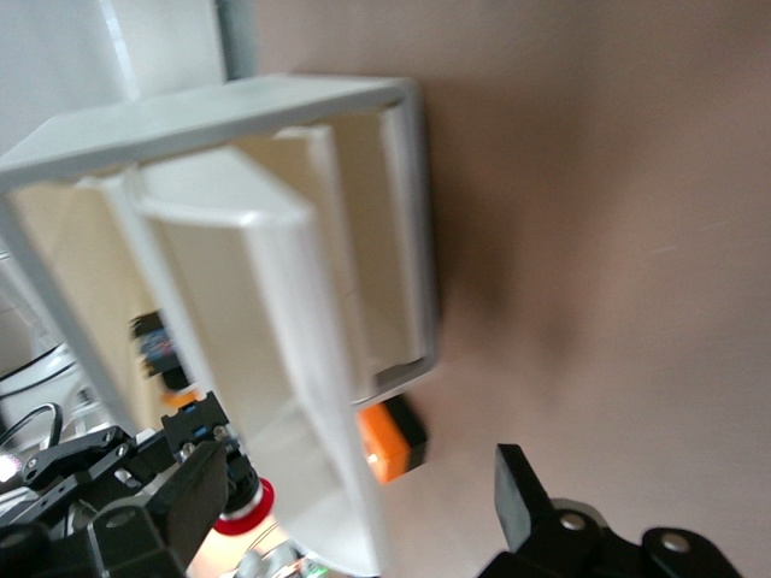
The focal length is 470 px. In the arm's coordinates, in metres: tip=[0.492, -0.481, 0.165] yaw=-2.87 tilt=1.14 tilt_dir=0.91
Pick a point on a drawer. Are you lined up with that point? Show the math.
Drawer: pixel (306, 326)
Spot straight below the gripper: (664, 309)
Offset right in the picture ≈ -0.096 m
Offset up in the picture ≈ -0.014 m
Picture right, in the arm's axes = (cos(yaw), sin(yaw)) = (cos(-2.87), sin(-2.87)) = (-0.963, -0.268)
Picture up, in the arm's axes = (-sin(yaw), cos(yaw)) = (0.268, -0.963)
Move = offset right × picture right + offset up × picture up = -0.096 × (-0.963, -0.268) + (-0.014) × (0.268, -0.963) = (0.089, 0.039) m
Goal = tip + move = (0.492, -0.481) + (0.089, 0.039) = (0.581, -0.442) m
Length of the move = √(0.089² + 0.039²) = 0.097 m
Lined up (within 0.02 m)? 0.097 ≥ 0.02, so no
